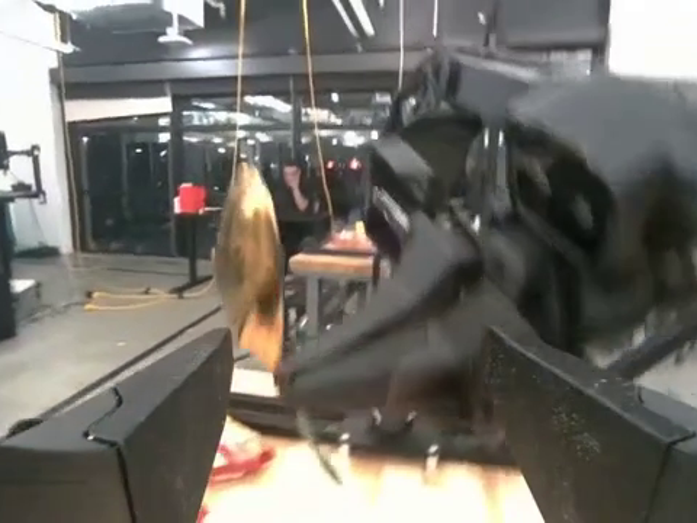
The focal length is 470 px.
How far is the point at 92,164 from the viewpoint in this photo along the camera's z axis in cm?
497.7

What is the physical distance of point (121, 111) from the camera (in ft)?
15.877

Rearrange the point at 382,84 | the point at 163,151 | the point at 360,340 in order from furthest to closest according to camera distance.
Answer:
the point at 163,151 → the point at 382,84 → the point at 360,340

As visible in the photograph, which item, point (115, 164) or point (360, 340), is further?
point (115, 164)

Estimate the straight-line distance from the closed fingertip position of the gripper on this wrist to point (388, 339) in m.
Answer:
0.051

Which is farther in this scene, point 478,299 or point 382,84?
point 382,84

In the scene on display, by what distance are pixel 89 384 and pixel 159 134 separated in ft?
9.895

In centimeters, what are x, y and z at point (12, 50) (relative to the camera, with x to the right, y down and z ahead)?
(-324.5, -204.1, 433.6)

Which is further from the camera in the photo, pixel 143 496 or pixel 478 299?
pixel 478 299

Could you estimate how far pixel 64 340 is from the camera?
333.8 centimetres

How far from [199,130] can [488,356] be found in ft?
16.750

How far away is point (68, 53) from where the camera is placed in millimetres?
4781

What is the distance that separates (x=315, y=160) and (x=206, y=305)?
69.24 inches

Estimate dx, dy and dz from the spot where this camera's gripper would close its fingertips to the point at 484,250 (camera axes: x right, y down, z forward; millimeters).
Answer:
(45, -24, 64)

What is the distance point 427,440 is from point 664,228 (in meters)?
0.515

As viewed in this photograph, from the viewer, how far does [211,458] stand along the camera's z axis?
3.50 inches

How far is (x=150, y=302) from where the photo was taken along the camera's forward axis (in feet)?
14.252

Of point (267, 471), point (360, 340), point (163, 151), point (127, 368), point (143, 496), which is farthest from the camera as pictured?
point (163, 151)

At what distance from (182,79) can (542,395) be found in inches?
207.61

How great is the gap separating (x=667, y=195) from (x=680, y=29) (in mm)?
4587

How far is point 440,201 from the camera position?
206mm

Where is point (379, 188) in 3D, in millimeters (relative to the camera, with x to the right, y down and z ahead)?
(15, -35, 227)

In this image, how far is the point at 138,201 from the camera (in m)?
4.993

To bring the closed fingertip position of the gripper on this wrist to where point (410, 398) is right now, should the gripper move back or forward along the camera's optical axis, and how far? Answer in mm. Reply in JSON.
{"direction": "forward", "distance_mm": 50}

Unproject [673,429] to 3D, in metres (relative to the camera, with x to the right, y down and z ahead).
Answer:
(0.043, 0.022, 0.064)

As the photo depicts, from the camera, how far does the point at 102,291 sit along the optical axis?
4.519 meters

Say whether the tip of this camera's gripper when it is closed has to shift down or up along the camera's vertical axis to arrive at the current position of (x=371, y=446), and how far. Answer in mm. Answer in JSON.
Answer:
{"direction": "down", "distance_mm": 213}
